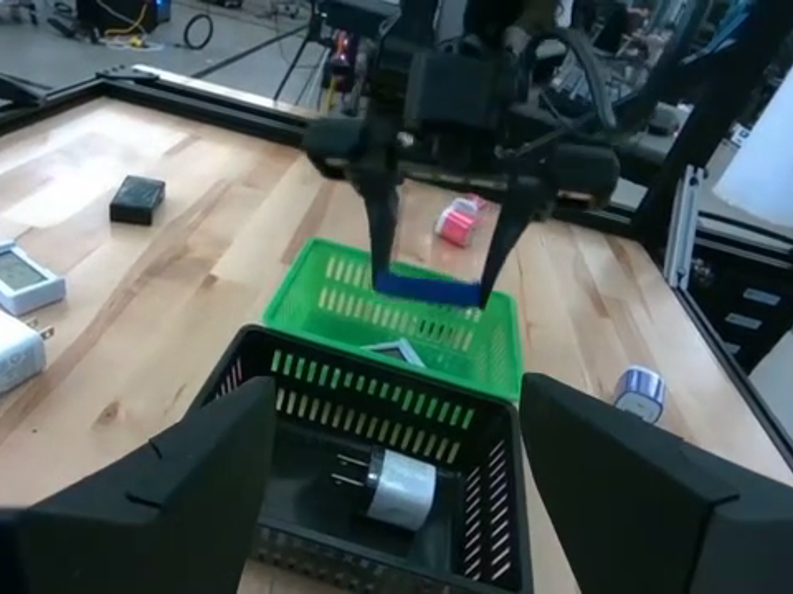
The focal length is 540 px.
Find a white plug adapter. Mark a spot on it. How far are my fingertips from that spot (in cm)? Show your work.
Where the fingertips would meet: at (401, 395), depth ~ 11.0 cm
White plug adapter: at (398, 489), depth ~ 25.6 cm
Forward = object depth - fingertip depth = 25.6 - 11.0 = 14.6 cm
Right of the fingertips ~ 1.3 cm
Down from the fingertips ~ 7.1 cm
Straight-line distance = sqrt(forward**2 + right**2 + down**2) = sqrt(14.6**2 + 1.3**2 + 7.1**2) = 16.3 cm
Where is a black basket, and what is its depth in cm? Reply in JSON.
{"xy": [489, 512], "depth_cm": 25.0}
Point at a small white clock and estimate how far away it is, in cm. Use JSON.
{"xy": [14, 274], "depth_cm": 34.6}
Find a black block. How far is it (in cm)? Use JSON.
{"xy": [137, 197], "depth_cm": 45.5}
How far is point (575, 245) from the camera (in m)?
0.625
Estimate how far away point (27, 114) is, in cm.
56.3
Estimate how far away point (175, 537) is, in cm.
6.2
